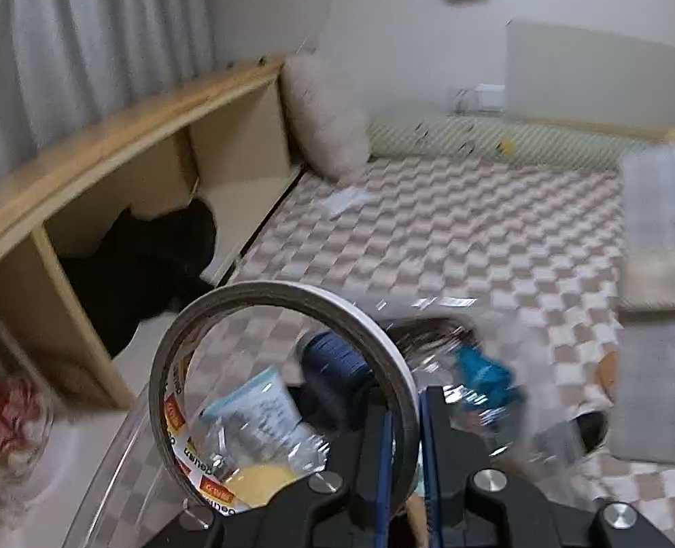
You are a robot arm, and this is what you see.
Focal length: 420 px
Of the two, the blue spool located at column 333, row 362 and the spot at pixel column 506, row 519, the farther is the blue spool located at column 333, row 362.
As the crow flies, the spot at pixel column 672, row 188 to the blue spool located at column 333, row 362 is 0.19 m.
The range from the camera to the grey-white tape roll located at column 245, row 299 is 0.12 m.
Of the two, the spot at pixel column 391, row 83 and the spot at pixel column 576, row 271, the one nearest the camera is the spot at pixel column 576, row 271.
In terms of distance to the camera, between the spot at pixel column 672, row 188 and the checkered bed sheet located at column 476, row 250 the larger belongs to the checkered bed sheet located at column 476, row 250.
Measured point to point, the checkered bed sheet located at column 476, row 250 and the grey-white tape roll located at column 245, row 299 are 0.67 m apart.
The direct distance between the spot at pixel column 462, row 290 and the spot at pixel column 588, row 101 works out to 0.85 m.
